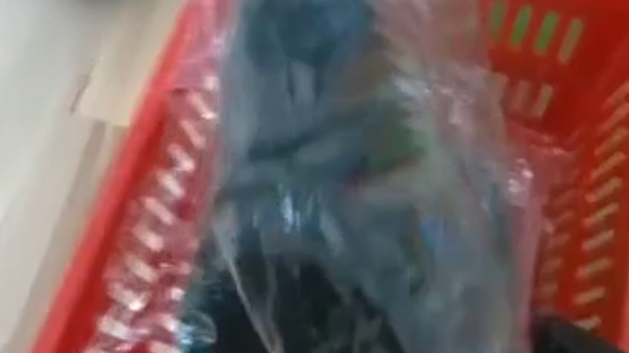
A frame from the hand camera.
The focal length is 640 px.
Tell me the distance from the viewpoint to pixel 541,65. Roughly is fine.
Its depth is about 18 centimeters.
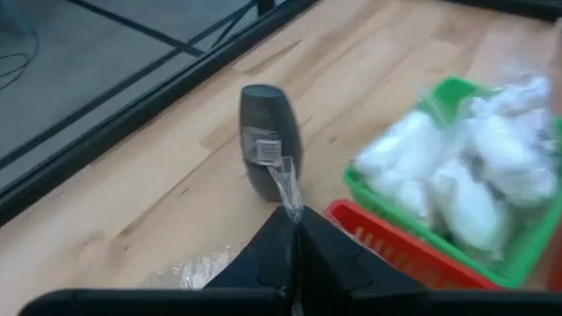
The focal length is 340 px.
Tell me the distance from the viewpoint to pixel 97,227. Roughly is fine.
Its depth is about 28 centimeters.
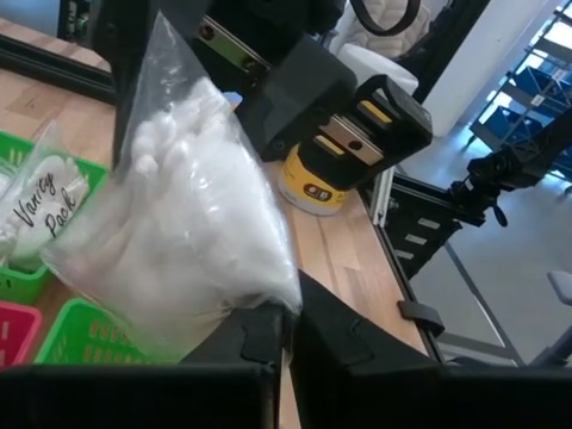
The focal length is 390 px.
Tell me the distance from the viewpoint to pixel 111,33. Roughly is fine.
Its depth is about 14 centimeters.
